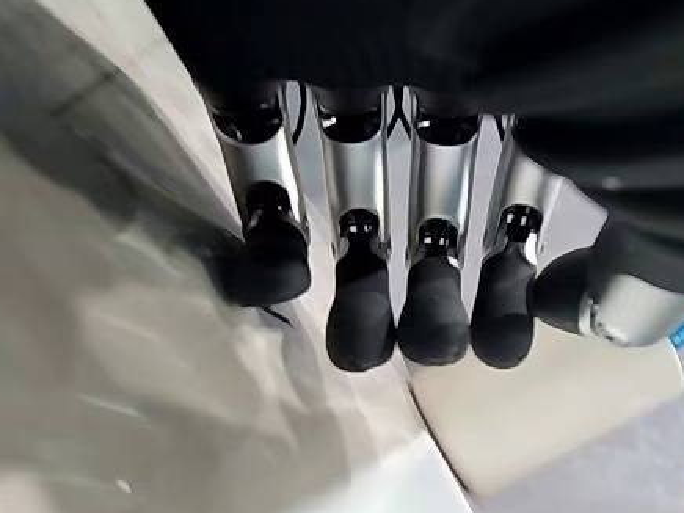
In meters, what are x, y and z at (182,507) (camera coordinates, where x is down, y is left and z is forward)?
(0.045, 0.028, 0.088)

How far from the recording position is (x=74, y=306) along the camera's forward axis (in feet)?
0.301

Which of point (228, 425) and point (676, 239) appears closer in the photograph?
point (676, 239)

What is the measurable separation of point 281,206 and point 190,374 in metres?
0.049

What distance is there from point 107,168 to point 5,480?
0.253 feet

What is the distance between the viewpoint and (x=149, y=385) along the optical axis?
0.098 m

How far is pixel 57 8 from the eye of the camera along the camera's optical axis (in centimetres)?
14.2

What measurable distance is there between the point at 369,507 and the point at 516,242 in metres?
0.091

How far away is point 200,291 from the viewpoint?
134 millimetres

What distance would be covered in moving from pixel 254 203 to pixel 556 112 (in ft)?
0.287

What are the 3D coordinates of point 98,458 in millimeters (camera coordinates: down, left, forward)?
(31, 37, 79)

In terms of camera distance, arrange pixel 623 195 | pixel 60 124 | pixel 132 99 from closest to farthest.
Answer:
pixel 623 195 → pixel 60 124 → pixel 132 99

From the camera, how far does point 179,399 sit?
10.4 cm

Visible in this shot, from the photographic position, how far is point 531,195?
134 mm

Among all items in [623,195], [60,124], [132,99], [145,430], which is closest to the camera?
[623,195]

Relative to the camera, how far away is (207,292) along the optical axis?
0.451ft

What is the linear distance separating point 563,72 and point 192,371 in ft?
0.307

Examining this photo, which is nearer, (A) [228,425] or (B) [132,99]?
(A) [228,425]

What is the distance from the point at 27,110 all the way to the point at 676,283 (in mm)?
124

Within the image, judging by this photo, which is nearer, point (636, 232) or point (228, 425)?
point (636, 232)

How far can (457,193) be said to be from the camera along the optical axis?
0.140 metres

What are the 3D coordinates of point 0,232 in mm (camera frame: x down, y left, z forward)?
(-3, 52, 87)

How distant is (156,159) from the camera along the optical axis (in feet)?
0.494
